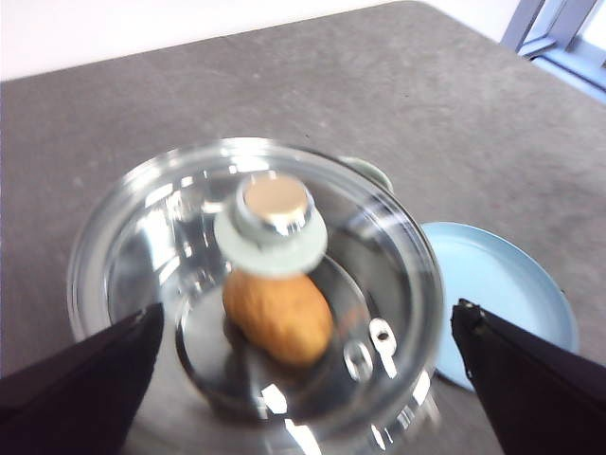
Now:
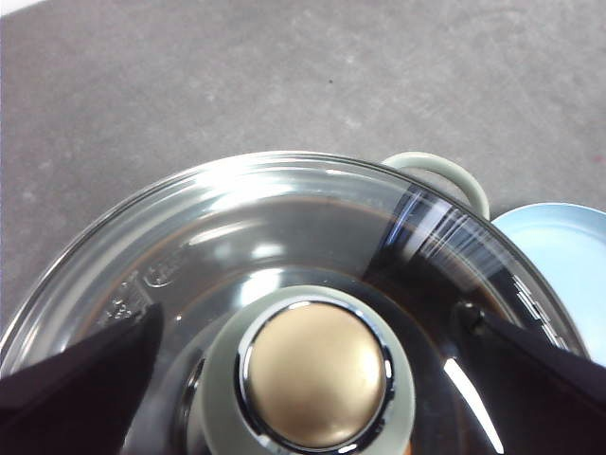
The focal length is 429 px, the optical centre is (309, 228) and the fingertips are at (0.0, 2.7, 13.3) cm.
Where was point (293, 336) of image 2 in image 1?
[267, 187]
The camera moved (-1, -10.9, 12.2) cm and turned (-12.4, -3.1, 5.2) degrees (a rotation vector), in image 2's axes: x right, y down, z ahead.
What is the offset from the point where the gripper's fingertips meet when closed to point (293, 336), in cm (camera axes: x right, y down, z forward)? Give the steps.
In image 1: (267, 187)
Lens distortion: small
Without the rotation = (267, 187) rotated by (12.4, 3.1, -5.2) degrees = (281, 93)
Disparity in y = 93 - 336 = -243 px
Pixels from centre = 93 - 228 = -135 px
Depth = (focal length * move down - pixels from centre * move ahead) / disparity = (429 * (-10.9) - (-135) * 12.2) / (-243) = (-4676.1 - (-1647)) / (-243) = -3029.1 / (-243) = 12.5 cm
Right of the camera = (x - centre x) * depth / focal length = (293 - 309) * 12.5 / 429 = -0.5 cm
Down from the camera = (y - centre y) * depth / focal length = (336 - 228) * 12.5 / 429 = 3.1 cm
Offset = (right, down, depth) - fingertips = (-0.5, 3.1, 12.5) - (0.0, 2.7, 13.3) = (-0.5, 0.4, -0.8) cm
Between the fingers? yes
